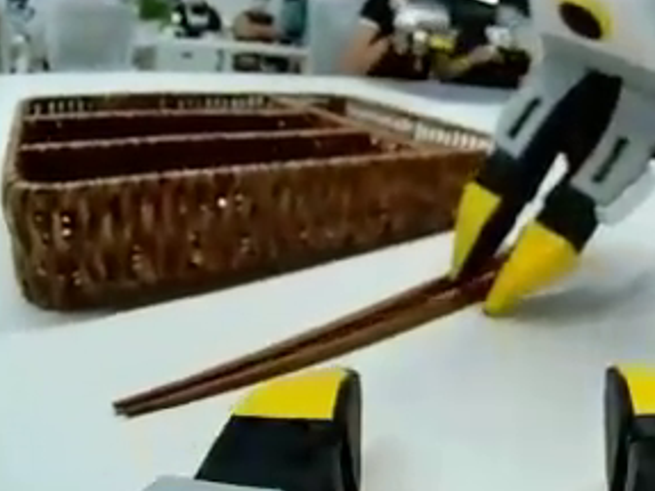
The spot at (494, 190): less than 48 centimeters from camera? Yes
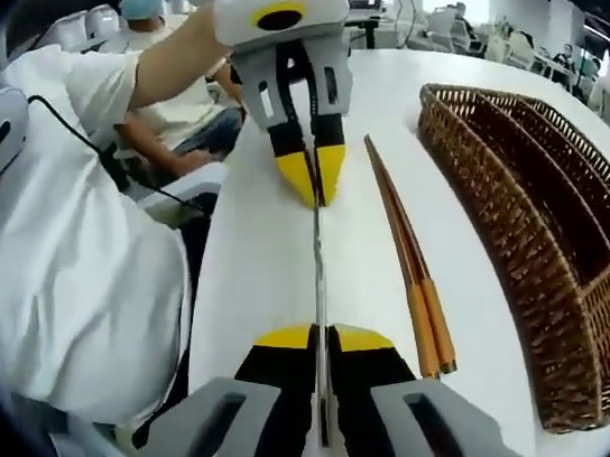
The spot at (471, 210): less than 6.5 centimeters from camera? No
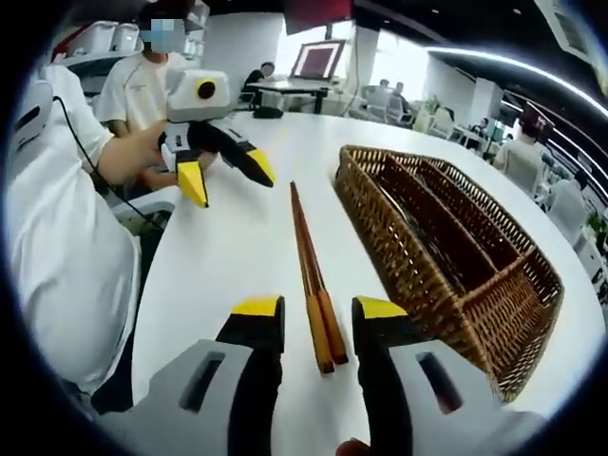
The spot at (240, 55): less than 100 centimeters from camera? No
